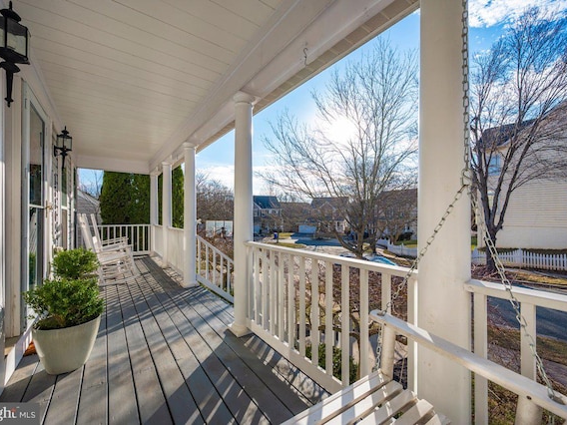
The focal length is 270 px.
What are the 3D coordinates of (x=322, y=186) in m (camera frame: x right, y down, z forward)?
(0.65, -0.43, 4.42)

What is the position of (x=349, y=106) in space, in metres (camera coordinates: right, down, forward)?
(1.04, -1.66, 4.22)

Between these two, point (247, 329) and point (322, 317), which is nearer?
point (247, 329)

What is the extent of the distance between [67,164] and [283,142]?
377 centimetres

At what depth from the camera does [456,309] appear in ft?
3.45

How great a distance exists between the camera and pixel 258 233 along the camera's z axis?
536 cm

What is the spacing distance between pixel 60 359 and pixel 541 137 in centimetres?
369

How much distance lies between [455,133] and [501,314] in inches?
79.0

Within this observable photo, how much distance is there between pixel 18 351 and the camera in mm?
2158

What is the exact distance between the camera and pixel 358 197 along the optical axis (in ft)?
12.9

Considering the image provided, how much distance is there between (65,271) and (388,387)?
3045 mm

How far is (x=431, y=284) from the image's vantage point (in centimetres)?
111

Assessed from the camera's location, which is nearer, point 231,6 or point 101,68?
point 231,6

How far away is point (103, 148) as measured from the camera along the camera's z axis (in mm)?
5681

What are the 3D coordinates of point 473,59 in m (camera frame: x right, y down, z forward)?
(1.74, -1.40, 2.44)

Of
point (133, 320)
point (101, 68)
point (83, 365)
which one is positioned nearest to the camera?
point (83, 365)

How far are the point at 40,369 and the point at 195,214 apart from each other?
101 inches

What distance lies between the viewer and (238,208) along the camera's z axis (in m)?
2.70

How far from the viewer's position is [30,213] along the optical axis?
2.45m

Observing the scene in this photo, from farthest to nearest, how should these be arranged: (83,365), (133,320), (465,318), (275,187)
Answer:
1. (275,187)
2. (133,320)
3. (83,365)
4. (465,318)

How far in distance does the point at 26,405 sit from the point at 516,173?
346cm

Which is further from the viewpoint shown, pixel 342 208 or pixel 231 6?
pixel 342 208

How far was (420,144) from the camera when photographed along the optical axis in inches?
45.3
